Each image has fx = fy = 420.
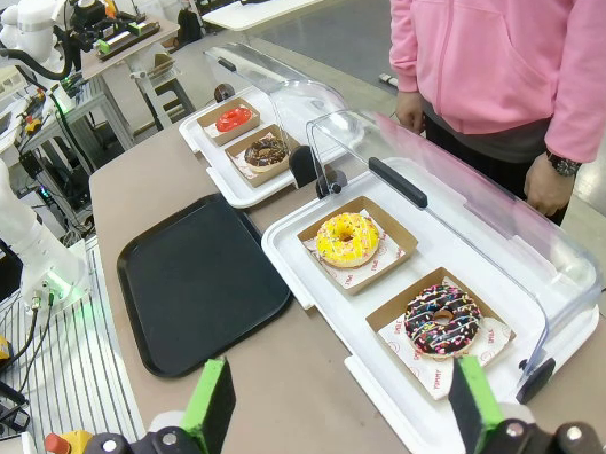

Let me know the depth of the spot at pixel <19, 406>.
646 millimeters
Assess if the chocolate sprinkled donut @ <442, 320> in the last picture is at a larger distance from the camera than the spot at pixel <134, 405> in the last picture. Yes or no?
no
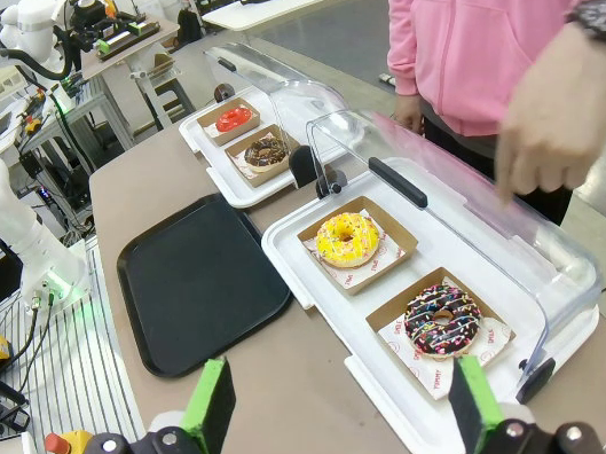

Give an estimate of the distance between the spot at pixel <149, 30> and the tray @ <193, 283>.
1700 millimeters
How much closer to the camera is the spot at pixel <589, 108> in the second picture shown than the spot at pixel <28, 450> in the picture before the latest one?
354 millimeters
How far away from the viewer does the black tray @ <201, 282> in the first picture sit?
674 millimeters
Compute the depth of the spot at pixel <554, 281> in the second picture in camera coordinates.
324 millimeters
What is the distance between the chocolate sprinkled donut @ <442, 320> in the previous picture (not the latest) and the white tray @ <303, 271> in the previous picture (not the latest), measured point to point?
232 millimeters
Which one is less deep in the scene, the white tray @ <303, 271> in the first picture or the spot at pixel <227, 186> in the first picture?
the white tray @ <303, 271> in the first picture
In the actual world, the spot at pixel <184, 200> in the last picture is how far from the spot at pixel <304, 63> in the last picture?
2620 millimeters
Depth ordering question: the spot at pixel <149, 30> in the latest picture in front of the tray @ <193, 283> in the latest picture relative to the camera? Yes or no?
no
